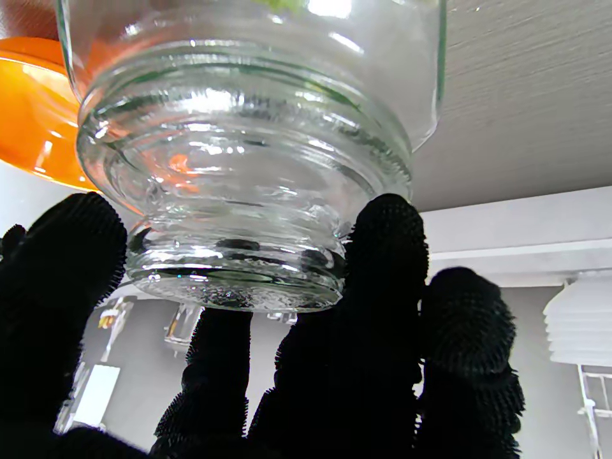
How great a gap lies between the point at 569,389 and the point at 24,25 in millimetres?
490

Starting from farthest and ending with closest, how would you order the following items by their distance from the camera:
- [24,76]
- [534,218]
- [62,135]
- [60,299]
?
[534,218]
[62,135]
[24,76]
[60,299]

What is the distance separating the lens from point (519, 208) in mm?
395

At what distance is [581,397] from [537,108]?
23.1 cm

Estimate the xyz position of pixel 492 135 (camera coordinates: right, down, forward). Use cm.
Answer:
(15.5, -7.8, 30.7)

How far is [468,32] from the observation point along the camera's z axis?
217 millimetres

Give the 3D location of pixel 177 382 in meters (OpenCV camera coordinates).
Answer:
(-0.183, 0.217, 0.473)

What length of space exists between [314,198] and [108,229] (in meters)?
0.052

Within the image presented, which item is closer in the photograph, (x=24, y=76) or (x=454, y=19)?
(x=454, y=19)

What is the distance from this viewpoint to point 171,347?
1.711 feet

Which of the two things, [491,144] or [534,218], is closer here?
[491,144]

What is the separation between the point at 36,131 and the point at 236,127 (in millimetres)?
299

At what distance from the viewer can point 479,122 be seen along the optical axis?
293mm

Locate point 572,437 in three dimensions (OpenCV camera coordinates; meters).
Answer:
(0.208, 0.163, 0.280)

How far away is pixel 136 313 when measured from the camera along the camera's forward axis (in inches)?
24.20

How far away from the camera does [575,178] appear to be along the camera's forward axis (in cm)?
35.8

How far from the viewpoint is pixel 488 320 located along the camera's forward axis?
2.83 inches

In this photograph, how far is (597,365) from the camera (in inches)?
11.61

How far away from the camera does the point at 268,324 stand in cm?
46.5

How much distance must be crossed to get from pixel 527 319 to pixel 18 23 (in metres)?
0.468

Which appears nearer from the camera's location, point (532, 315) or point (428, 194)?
point (532, 315)

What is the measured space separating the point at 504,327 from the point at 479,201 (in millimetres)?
388

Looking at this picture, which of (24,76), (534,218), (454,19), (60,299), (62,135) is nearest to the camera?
(60,299)
